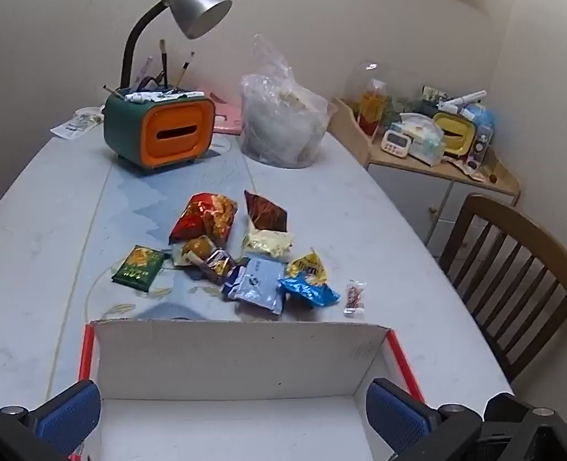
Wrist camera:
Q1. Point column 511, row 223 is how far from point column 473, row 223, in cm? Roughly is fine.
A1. 14 cm

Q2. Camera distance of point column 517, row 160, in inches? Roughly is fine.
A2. I'd estimate 50 in.

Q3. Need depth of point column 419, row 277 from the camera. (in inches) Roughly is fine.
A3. 27 in, roughly.

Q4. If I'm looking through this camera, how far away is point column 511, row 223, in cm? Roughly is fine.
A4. Estimated at 106 cm.

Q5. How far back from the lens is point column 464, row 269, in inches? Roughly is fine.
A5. About 47 in.

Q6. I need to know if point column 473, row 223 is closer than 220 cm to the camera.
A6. yes

